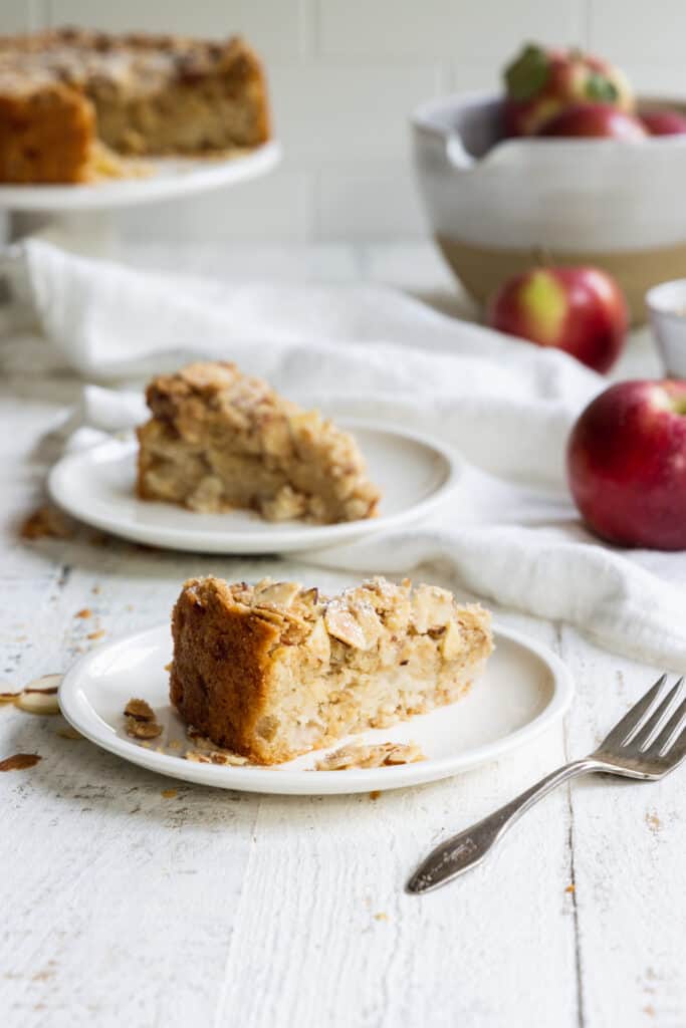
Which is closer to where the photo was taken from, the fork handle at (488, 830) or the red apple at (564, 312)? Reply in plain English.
Between the fork handle at (488, 830) and the red apple at (564, 312), the one more in the foreground is the fork handle.

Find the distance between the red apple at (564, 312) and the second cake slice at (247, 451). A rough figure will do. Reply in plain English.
The 3D distance between the red apple at (564, 312) and the second cake slice at (247, 451) comes to 0.3 m.

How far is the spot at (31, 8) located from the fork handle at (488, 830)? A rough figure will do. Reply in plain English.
The direct distance between the spot at (31, 8) and the fork handle at (488, 830) works out to 1.1 m.

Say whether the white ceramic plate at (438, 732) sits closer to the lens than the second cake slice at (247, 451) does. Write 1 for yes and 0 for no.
1

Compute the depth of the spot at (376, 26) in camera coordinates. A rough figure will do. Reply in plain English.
In this image, the depth of the spot at (376, 26) is roughly 1.7 m.

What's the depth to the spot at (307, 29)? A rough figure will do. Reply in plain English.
From the lens, the spot at (307, 29) is about 1.7 m away.

